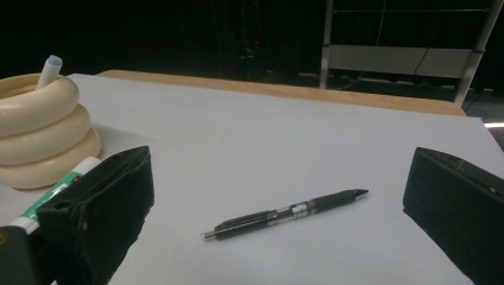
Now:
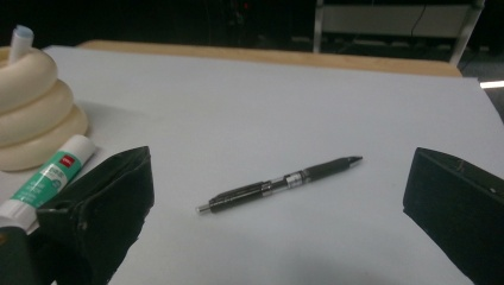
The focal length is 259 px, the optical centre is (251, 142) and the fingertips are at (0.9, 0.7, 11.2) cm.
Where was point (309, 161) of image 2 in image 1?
[315, 192]
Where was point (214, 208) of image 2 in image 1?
[219, 235]
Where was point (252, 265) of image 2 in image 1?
out of view
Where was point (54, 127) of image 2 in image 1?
[69, 148]
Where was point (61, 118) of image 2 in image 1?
[77, 140]
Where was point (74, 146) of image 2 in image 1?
[86, 167]
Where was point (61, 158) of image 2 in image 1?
[73, 178]
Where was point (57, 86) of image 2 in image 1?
[77, 110]
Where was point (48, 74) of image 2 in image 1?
[70, 98]
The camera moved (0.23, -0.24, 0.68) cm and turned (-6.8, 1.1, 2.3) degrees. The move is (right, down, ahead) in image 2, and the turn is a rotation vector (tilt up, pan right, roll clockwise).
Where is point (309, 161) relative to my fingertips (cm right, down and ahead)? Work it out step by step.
Match in image 1: (315, 192)
Lens distortion: small
Corrected for the turn = (315, 192) rotated by (6.8, -1.1, -2.3) degrees = (310, 158)
Shift in y = 158 - 161 = -3 px, too small to triangulate
Estimated depth ~ 24.1 cm
Right of the camera = (x - centre x) * depth / focal length = (309 - 251) * 24.1 / 259 = 5.4 cm
Down from the camera = (y - centre y) * depth / focal length = (161 - 142) * 24.1 / 259 = 1.8 cm
From the fingertips = (right, down, depth) - fingertips = (5.4, 1.8, 24.1) - (0.9, 0.7, 11.2) = (4.5, 1.1, 12.9) cm
Would closing now pinch that exact spot? no
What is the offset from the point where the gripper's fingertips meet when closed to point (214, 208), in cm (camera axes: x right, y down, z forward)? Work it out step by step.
Match in image 1: (219, 235)
Lens distortion: small
Corrected for the turn = (219, 235) rotated by (6.8, -1.1, -2.3) degrees = (218, 203)
Shift in y = 203 - 208 = -5 px, too small to triangulate
Estimated depth ~ 20.3 cm
Right of the camera = (x - centre x) * depth / focal length = (214 - 251) * 20.3 / 259 = -2.9 cm
Down from the camera = (y - centre y) * depth / focal length = (208 - 142) * 20.3 / 259 = 5.2 cm
From the fingertips = (right, down, depth) - fingertips = (-2.9, 5.2, 20.3) - (0.9, 0.7, 11.2) = (-3.8, 4.5, 9.1) cm
Would closing now pinch that exact spot? no
